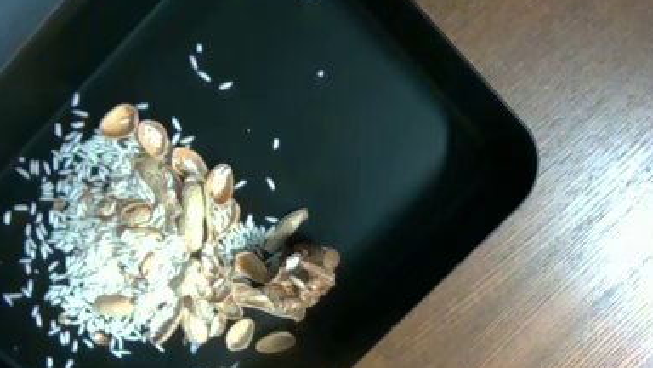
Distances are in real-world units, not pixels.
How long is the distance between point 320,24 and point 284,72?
2.8cm

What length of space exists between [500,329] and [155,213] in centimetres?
19.0

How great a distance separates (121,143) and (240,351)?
0.119m

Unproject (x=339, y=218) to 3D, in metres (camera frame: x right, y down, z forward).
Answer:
(0.007, 0.018, 0.280)

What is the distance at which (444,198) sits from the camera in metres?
0.280

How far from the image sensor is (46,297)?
0.282 metres

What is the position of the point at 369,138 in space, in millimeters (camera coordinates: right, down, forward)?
(22, -22, 275)

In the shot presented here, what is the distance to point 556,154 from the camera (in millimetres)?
279

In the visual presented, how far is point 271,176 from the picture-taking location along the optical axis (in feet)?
0.906

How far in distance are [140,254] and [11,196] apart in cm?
6.6

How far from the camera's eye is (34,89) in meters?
0.252

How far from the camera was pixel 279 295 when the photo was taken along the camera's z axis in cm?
27.1

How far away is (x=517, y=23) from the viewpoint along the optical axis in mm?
269

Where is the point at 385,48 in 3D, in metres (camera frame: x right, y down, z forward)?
(0.029, -0.065, 0.268)

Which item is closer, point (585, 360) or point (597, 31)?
point (597, 31)

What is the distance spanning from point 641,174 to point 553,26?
0.092 m

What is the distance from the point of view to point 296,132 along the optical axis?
27.3cm

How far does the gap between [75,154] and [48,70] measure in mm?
41

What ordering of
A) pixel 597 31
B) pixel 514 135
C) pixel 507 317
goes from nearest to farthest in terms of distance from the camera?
pixel 514 135
pixel 597 31
pixel 507 317

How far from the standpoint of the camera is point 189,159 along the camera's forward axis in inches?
10.71

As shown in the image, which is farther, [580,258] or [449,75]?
[580,258]

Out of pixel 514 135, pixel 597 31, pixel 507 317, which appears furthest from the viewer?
pixel 507 317
